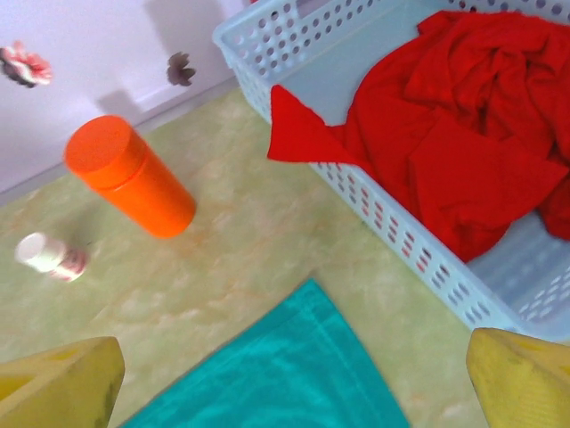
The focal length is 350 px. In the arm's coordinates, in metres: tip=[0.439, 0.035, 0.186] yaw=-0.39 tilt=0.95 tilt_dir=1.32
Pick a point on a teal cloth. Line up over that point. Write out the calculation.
Teal cloth: at (297, 370)
Where the gripper would land: (340, 384)
Offset right in the image: about -0.030 m
Offset up in the image: about 0.009 m
Image right, in the arm's axes = (cos(yaw), sin(yaw)) = (cos(-0.39), sin(-0.39)) = (0.925, -0.380)
Image up, in the arm's axes = (-sin(yaw), cos(yaw)) = (0.380, 0.925)
Move = offset right * image right + offset up * image up = -0.030 * (0.925, -0.380) + 0.009 * (0.380, 0.925) = (-0.024, 0.020) m
Goal = tip + move = (0.439, 0.035) + (-0.024, 0.020) = (0.415, 0.055) m
Length of the move = sqrt((-0.024)^2 + 0.020^2) = 0.031 m
Lined up already (within 0.02 m)? 0.031 >= 0.02, so no
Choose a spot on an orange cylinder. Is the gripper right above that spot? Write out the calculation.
Orange cylinder: at (108, 155)
Where the gripper would land: (340, 384)
Offset right in the image: about -0.134 m
Offset up in the image: about 0.135 m
Image right, in the arm's axes = (cos(yaw), sin(yaw)) = (cos(-0.39), sin(-0.39)) = (0.925, -0.380)
Image up, in the arm's axes = (-sin(yaw), cos(yaw)) = (0.380, 0.925)
Move = offset right * image right + offset up * image up = -0.134 * (0.925, -0.380) + 0.135 * (0.380, 0.925) = (-0.073, 0.176) m
Goal = tip + move = (0.439, 0.035) + (-0.073, 0.176) = (0.366, 0.211) m
Length of the move = sqrt((-0.073)^2 + 0.176^2) = 0.191 m
Lined up (within 0.02 m)? 0.191 >= 0.02, so no
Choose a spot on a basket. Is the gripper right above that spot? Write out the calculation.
Basket: at (315, 48)
Where the gripper would land: (340, 384)
Offset right in the image: about 0.004 m
Offset up in the image: about 0.328 m
Image right, in the arm's axes = (cos(yaw), sin(yaw)) = (cos(-0.39), sin(-0.39)) = (0.925, -0.380)
Image up, in the arm's axes = (-sin(yaw), cos(yaw)) = (0.380, 0.925)
Move = offset right * image right + offset up * image up = 0.004 * (0.925, -0.380) + 0.328 * (0.380, 0.925) = (0.128, 0.302) m
Goal = tip + move = (0.439, 0.035) + (0.128, 0.302) = (0.567, 0.337) m
Length of the move = sqrt(0.128^2 + 0.302^2) = 0.328 m
Lined up (within 0.02 m)? 0.328 >= 0.02, so no
